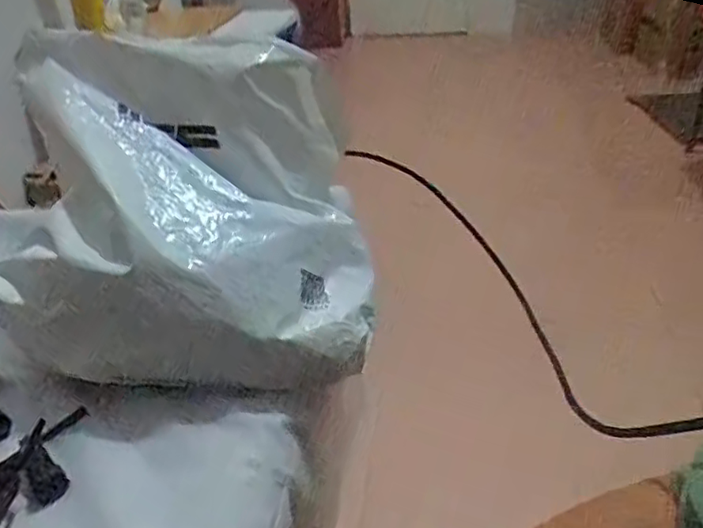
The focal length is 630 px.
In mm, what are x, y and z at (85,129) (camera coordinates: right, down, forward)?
(-205, -104, 478)

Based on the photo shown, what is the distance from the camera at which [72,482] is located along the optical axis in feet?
1.293

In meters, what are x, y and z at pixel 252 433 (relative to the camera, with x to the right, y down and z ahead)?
(-0.068, 0.116, 0.428)

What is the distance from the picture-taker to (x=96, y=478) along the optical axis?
39.7 centimetres

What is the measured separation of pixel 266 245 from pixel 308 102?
180mm

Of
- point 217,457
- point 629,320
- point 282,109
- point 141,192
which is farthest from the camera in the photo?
point 629,320

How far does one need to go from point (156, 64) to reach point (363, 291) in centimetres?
28.0

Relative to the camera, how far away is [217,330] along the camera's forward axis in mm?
439

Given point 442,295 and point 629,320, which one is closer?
point 629,320

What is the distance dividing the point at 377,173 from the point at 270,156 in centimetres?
14.3

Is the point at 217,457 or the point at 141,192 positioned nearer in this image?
the point at 217,457

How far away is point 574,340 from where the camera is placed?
63.6 cm

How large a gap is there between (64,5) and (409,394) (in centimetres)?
162.4

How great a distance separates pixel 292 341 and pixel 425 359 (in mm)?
467

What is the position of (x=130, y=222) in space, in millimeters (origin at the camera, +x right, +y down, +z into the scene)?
(-155, -29, 433)

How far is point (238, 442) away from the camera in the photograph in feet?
1.380

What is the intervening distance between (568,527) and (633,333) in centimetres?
34.1

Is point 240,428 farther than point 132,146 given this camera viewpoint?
No

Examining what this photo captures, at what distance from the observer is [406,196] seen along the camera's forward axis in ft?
2.146

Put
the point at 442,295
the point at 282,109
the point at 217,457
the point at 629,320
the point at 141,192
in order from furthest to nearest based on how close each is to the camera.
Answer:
the point at 442,295 → the point at 629,320 → the point at 282,109 → the point at 141,192 → the point at 217,457

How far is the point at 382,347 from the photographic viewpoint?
0.888 m

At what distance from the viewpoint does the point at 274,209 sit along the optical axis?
0.503 m

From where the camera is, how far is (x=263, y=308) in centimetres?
45.1
